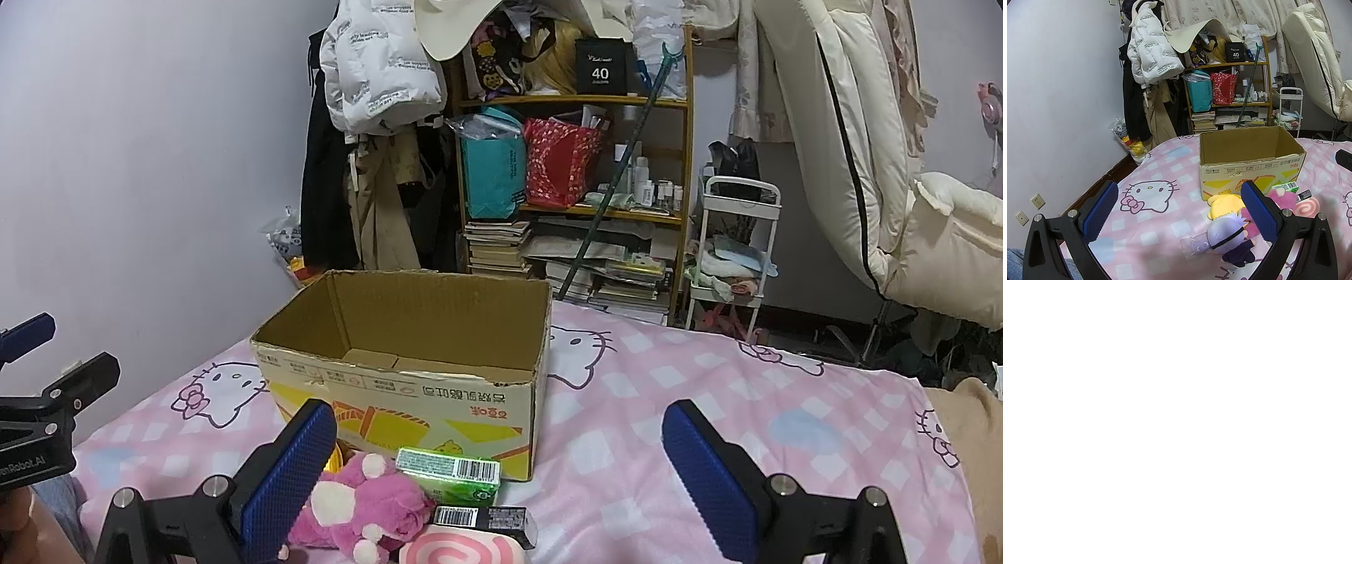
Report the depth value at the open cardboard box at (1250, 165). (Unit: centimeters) Around 24.8 cm.
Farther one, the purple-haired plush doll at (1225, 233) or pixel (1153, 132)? Pixel (1153, 132), it's more distant.
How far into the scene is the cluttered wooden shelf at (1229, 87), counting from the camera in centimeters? About 102.3 cm.
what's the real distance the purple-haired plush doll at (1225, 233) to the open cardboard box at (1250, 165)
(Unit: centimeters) Roughly 13.2 cm in a straight line.
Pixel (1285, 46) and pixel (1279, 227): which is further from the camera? Pixel (1285, 46) is deeper.
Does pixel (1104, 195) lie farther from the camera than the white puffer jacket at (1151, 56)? No
